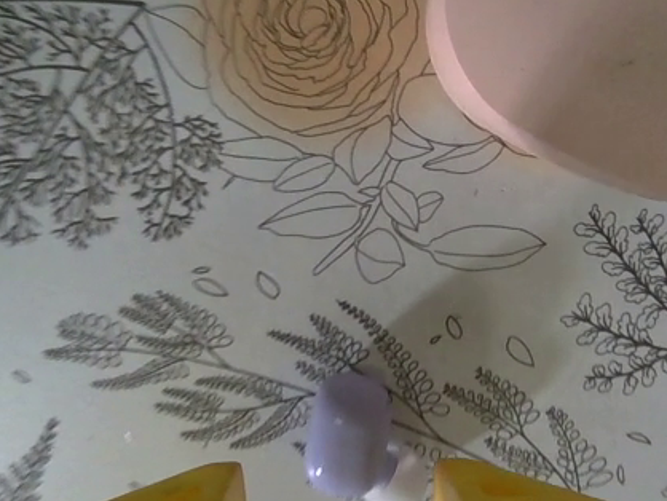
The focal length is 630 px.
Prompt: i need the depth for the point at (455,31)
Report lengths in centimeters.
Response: roughly 8.3cm

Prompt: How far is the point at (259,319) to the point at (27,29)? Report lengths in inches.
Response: roughly 2.5in

